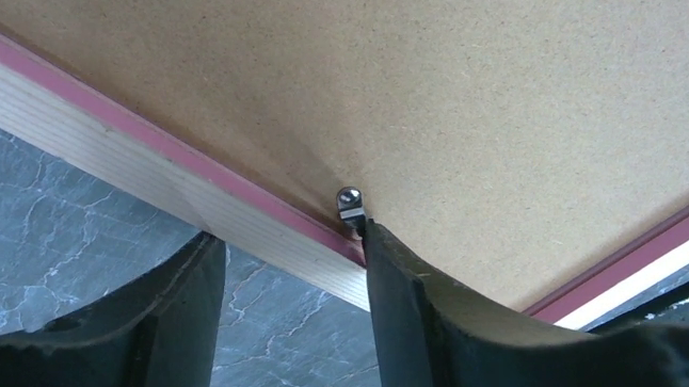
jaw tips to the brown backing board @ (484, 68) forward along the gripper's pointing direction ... 2.0 centimeters.
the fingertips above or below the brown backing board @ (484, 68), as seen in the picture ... Below.
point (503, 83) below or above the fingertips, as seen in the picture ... Above.
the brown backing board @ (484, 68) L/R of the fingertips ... Right.
